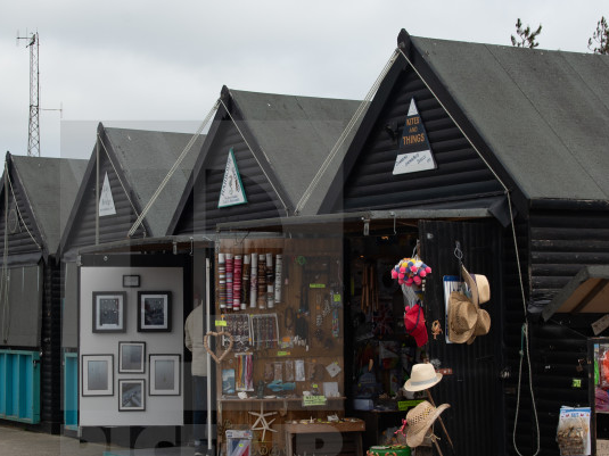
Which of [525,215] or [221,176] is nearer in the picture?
[525,215]

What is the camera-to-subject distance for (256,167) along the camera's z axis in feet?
48.2

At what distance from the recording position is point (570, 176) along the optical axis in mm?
11227

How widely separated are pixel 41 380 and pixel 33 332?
84cm

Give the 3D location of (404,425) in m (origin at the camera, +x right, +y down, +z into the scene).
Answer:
(0.94, 1.87, 10.43)

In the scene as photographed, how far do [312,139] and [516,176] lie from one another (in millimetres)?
4897

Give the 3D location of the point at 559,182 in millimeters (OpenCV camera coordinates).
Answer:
(2497, -447, 11047)

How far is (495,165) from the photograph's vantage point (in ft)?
36.5

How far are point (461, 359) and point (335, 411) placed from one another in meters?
2.55

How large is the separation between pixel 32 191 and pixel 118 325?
19.0 ft

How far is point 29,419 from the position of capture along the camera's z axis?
18.7 m

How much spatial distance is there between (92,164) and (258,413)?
7319mm

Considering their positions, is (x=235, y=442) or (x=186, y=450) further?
(x=186, y=450)

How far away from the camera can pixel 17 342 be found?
19.0 meters

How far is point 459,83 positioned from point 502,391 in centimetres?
338

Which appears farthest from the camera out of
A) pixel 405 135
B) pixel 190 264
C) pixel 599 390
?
pixel 190 264

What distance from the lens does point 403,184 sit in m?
12.6

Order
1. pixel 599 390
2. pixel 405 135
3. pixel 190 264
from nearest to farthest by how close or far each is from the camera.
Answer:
1. pixel 599 390
2. pixel 405 135
3. pixel 190 264

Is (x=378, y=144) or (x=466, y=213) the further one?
(x=378, y=144)

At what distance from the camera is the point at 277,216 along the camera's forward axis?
560 inches

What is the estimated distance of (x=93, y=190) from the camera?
18104 mm

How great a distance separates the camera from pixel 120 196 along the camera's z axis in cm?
1731

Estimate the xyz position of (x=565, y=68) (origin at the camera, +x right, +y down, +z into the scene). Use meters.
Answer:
(3.03, -1.86, 13.16)
